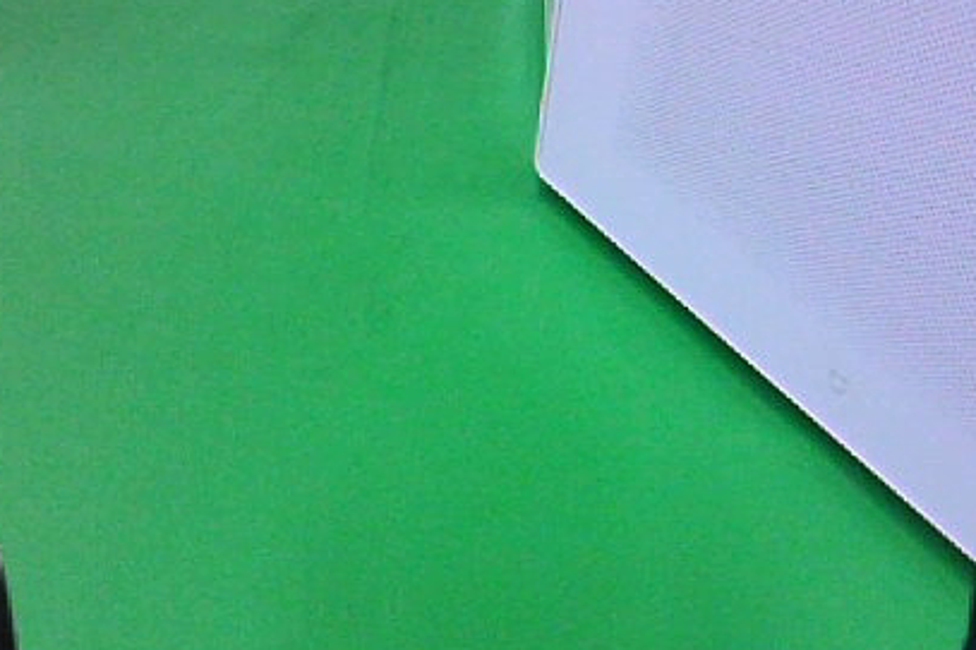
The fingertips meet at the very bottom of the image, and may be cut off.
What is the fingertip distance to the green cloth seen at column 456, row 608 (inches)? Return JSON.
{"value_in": 11.6}
